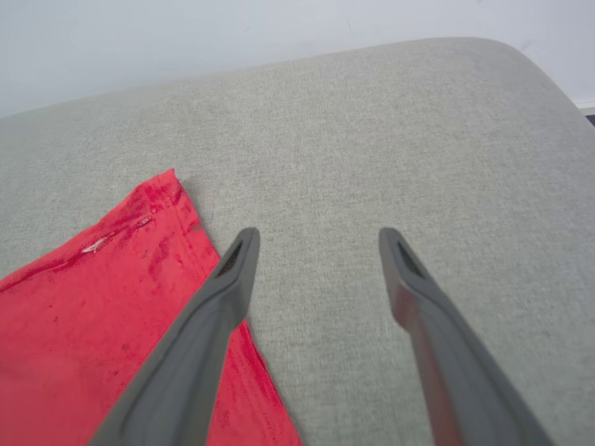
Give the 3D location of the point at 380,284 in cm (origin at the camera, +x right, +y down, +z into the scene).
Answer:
(5.1, 3.8, 18.4)

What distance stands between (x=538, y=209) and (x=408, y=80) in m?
0.175

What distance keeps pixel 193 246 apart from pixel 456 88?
277mm

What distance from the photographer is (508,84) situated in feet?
0.914

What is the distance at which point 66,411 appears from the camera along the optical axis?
0.173 meters

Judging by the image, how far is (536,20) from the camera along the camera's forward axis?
465mm

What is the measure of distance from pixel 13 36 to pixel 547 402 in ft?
2.621

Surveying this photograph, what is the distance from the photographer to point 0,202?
0.289 meters

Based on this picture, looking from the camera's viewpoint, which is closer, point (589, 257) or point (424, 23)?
point (589, 257)

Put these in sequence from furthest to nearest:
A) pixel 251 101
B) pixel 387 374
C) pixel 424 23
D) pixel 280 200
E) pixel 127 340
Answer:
1. pixel 424 23
2. pixel 251 101
3. pixel 280 200
4. pixel 127 340
5. pixel 387 374

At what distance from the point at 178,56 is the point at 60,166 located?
32.4 cm

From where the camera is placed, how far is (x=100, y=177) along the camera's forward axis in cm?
28.1

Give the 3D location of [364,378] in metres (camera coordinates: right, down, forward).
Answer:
(0.036, 0.084, 0.161)

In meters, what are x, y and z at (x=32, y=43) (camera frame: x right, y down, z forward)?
(-0.445, -0.301, 0.503)

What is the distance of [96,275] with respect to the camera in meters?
0.216

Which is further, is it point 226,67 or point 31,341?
point 226,67

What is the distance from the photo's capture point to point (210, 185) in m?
0.248

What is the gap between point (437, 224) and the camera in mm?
200

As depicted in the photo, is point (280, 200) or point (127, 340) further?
point (280, 200)

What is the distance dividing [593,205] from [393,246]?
20.3 centimetres

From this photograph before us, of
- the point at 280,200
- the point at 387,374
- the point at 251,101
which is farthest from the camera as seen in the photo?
the point at 251,101

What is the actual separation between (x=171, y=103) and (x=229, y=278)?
321 millimetres

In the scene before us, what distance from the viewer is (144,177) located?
0.878 ft
